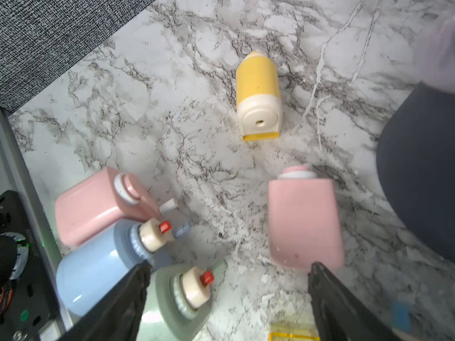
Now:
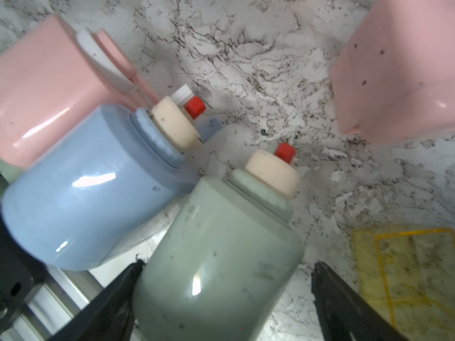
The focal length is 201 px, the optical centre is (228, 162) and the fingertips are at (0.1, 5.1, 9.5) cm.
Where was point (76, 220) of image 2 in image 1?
[88, 284]
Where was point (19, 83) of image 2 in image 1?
[81, 203]
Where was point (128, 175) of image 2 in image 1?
[117, 267]
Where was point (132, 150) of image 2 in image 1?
[121, 255]
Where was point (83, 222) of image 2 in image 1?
[92, 286]
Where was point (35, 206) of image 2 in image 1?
[71, 274]
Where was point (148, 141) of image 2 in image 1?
[132, 248]
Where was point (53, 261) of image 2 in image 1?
[69, 306]
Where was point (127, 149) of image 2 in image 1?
[119, 254]
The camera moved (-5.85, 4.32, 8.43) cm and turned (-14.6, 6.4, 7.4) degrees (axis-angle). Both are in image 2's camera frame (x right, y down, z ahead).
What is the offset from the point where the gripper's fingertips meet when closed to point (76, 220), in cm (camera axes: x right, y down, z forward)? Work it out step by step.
In image 1: (88, 284)
Lens distortion: small, but non-square pixels can throw off triangulation
Depth ~ 7.9 cm
Right of the camera = (x - centre x) * depth / focal length = (76 - 228) * 7.9 / 201 = -6.0 cm
Down from the camera = (y - centre y) * depth / focal length = (220 - 162) * 7.9 / 201 = 2.3 cm
Offset = (right, down, depth) - fingertips = (-6.0, 2.3, 7.9) - (0.1, 5.1, 9.5) = (-6.1, -2.8, -1.6) cm
Would closing now pinch that exact spot? no
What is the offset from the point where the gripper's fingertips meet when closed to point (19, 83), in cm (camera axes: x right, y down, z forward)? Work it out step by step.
In image 1: (81, 203)
Lens distortion: small, but non-square pixels can throw off triangulation
Depth ~ 9.6 cm
Right of the camera ~ -10.1 cm
Down from the camera ~ -3.5 cm
Offset = (right, down, depth) - fingertips = (-10.1, -3.5, 9.6) - (0.1, 5.1, 9.5) = (-10.2, -8.6, 0.1) cm
Would closing now pinch that exact spot? no
